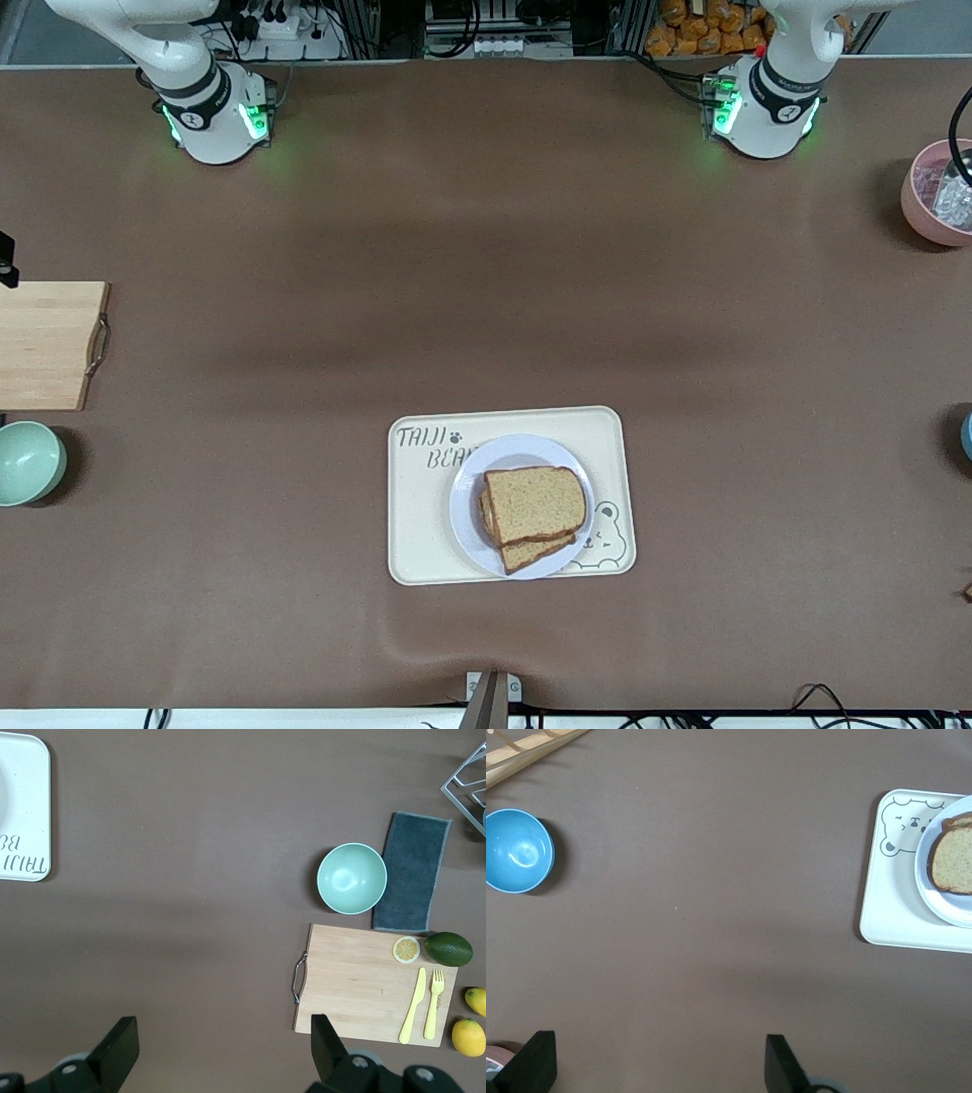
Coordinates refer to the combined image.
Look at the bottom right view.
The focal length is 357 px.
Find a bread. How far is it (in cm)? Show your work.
Pixel: (956, 859)
Opposite edges: (951, 825), (951, 891)
Span in pixels = 891 - 825 = 66 px
Real span ~ 10.5 cm
Distance from the camera = focal length * real span / span in pixels = 357 * 10.5 / 66 = 56.8 cm
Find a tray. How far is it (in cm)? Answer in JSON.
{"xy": [892, 905], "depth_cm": 62.3}
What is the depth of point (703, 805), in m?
0.61
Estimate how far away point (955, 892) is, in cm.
57.6
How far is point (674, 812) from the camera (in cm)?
61.1
